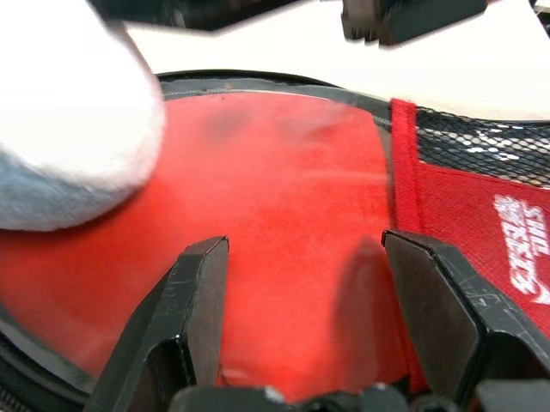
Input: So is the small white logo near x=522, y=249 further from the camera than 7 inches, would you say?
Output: no
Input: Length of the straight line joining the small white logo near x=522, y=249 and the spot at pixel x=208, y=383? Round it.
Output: 4 inches
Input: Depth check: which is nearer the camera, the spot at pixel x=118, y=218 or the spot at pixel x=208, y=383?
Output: the spot at pixel x=208, y=383
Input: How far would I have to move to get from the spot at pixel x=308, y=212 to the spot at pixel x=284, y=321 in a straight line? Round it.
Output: 2 inches
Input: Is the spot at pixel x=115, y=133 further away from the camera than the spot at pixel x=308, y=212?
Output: no
